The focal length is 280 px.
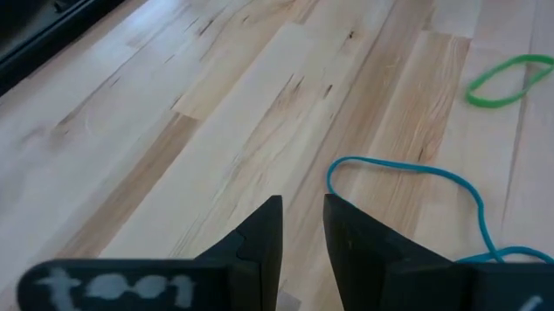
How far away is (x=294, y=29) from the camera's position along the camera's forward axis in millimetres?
291

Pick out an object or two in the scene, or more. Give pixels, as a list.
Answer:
- green band (504, 81)
- teal band (419, 168)

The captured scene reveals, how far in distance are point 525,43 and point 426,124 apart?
130 mm

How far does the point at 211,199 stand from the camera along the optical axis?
0.199 meters

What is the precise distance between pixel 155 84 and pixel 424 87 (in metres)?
0.241

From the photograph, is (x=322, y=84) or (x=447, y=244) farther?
(x=322, y=84)

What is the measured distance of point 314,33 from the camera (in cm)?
28.4

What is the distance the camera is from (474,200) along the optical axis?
0.175 m

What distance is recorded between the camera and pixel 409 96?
8.88 inches

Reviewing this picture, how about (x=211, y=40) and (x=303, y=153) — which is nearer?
(x=303, y=153)

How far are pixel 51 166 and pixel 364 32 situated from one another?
11.99 inches

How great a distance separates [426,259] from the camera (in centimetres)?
6.0

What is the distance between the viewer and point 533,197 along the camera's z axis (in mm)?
171

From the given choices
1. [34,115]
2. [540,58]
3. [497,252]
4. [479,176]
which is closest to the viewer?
[497,252]

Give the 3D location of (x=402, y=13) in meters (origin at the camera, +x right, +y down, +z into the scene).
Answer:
(0.126, -0.143, 0.283)

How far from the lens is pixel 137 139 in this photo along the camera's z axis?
238mm

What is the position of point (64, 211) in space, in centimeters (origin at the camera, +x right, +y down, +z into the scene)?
(-15.8, 4.2, 20.9)

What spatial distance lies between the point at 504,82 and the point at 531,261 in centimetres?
13.9
